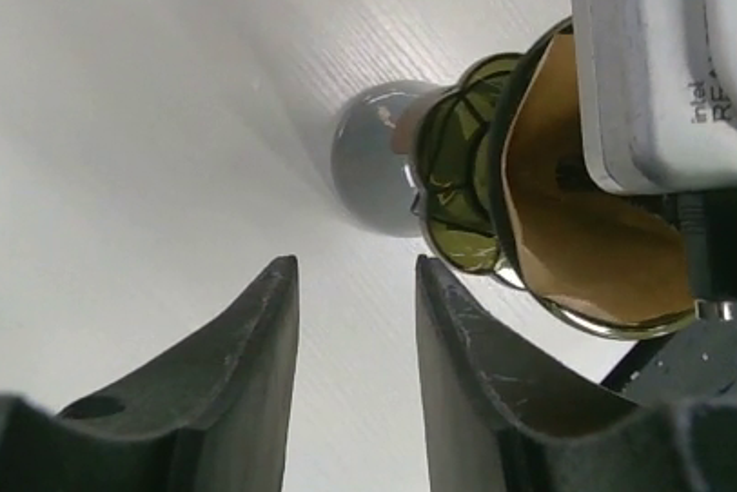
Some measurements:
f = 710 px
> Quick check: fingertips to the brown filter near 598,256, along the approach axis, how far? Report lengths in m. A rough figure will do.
0.04
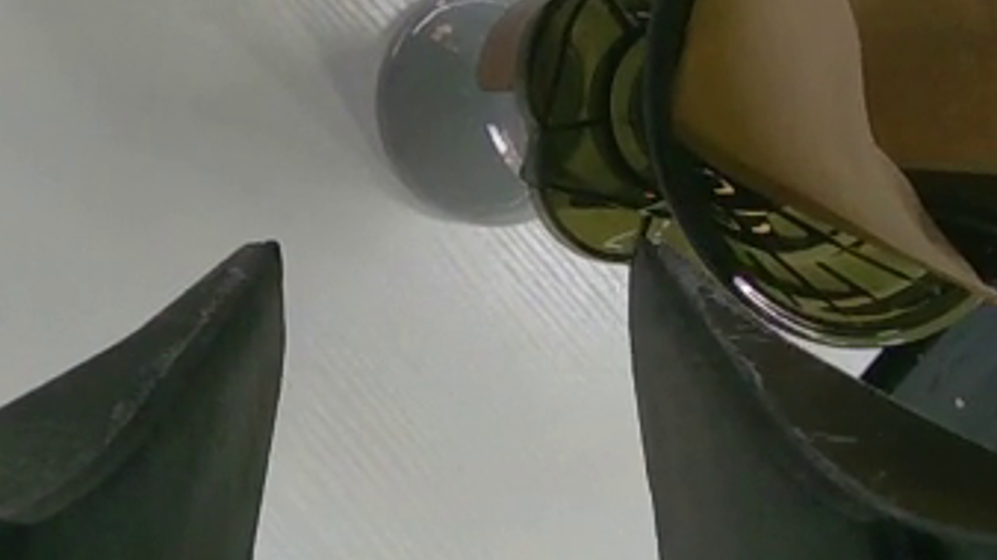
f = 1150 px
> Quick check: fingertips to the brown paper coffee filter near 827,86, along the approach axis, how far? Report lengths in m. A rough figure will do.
0.04
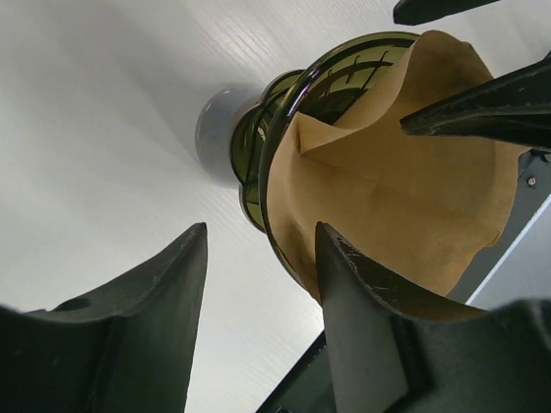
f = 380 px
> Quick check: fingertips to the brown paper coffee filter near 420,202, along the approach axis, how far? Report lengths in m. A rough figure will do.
0.02
